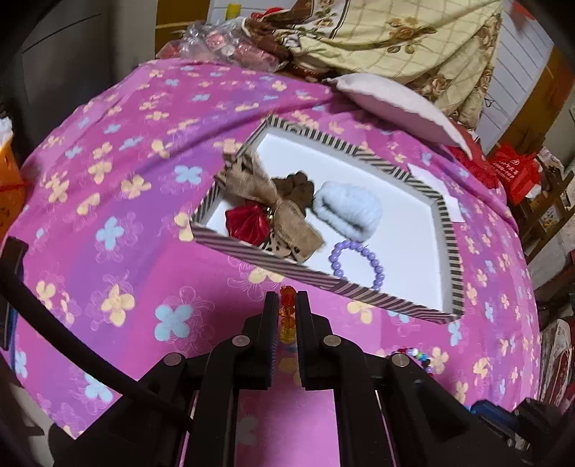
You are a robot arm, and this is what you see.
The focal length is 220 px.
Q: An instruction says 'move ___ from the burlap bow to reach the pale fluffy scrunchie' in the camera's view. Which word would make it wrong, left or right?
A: left
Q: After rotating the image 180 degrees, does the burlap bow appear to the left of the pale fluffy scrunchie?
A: no
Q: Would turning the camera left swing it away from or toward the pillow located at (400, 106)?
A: away from
